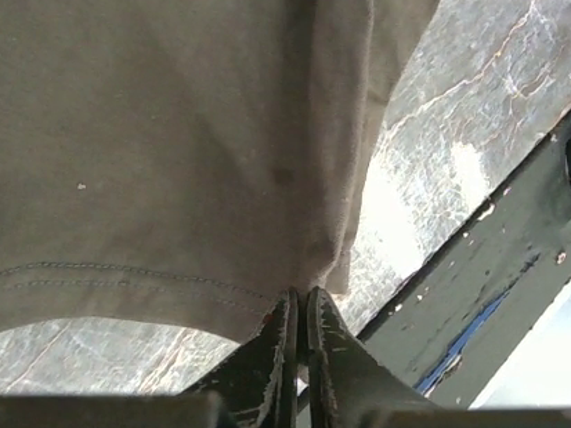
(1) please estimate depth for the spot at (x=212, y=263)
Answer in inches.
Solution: about 7.1 inches
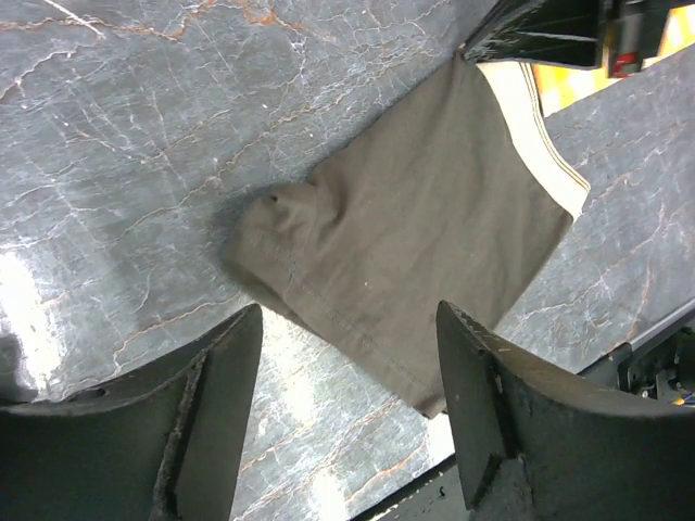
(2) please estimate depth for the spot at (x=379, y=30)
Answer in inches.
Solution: about 10.0 inches
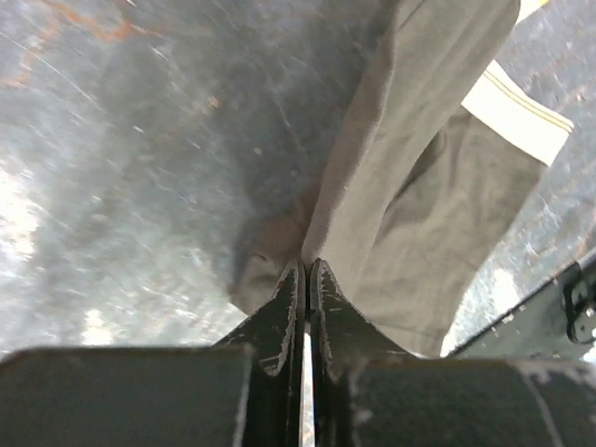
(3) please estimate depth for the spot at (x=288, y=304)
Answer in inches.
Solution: about 4.1 inches
